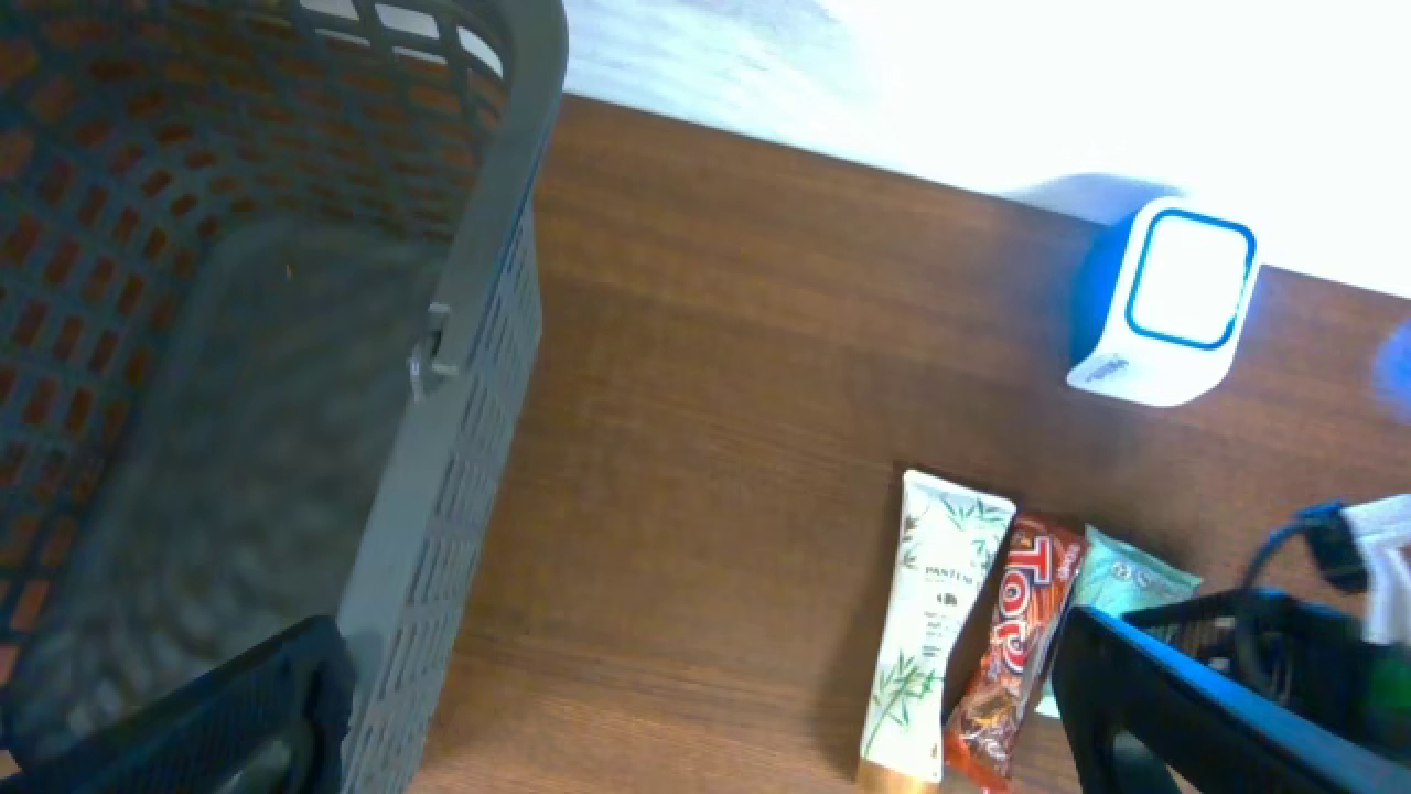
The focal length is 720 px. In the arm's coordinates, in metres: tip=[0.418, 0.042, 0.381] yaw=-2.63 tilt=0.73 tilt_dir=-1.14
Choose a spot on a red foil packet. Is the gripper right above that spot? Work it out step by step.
Red foil packet: pixel (1046, 548)
Going straight down, the gripper lands at: (664, 610)
Error right in the image ≈ 0.252 m
Error up in the image ≈ 0.041 m
Image right, in the arm's axes = (cos(yaw), sin(yaw)) = (cos(-2.63), sin(-2.63)) = (-0.872, -0.490)
Image up, in the arm's axes = (-sin(yaw), cos(yaw)) = (0.490, -0.872)
Move = error right × image right + error up × image up = 0.252 × (-0.872, -0.490) + 0.041 × (0.490, -0.872) = (-0.200, -0.159) m
Goal = tip + move = (0.418, 0.042) + (-0.200, -0.159) = (0.218, -0.117) m
Distance to move = √((-0.200)² + (-0.159)²) = 0.256 m
Lined up (within 0.02 m)? 0.256 ≥ 0.02, so no
